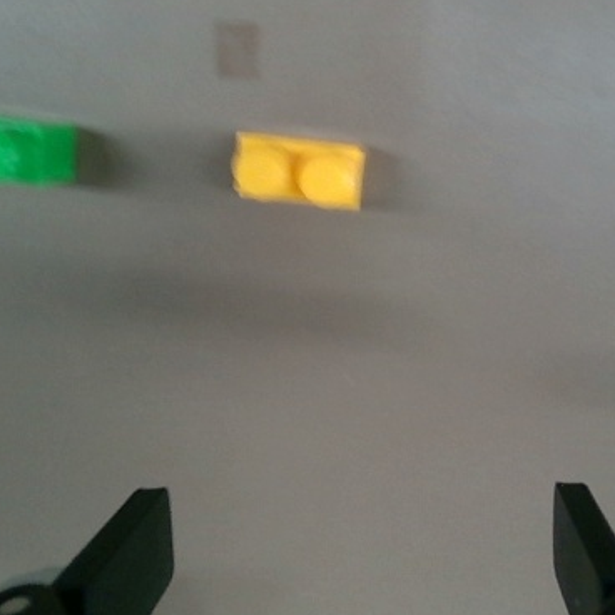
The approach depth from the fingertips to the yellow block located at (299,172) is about 171 mm.
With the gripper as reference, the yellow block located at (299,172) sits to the left.
